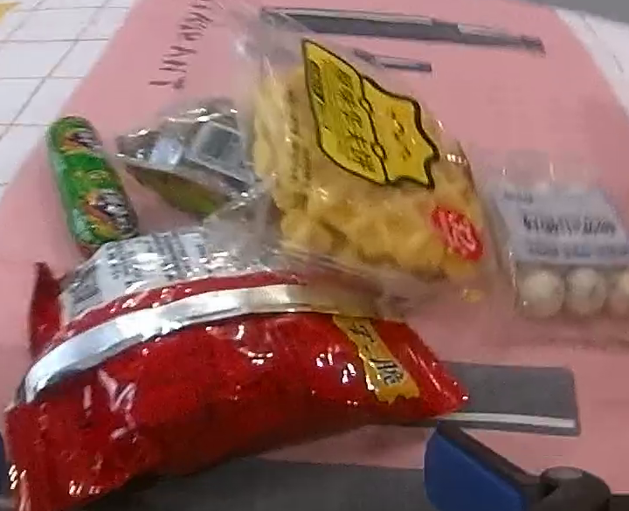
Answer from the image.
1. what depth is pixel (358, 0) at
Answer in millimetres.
~401 mm
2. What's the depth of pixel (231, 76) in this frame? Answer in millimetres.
~313 mm
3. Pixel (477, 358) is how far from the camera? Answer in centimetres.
~19 cm
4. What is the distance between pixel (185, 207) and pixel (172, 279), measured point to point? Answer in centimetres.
~6 cm
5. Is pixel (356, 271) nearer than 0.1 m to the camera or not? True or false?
False
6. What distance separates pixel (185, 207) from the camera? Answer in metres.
~0.23 m
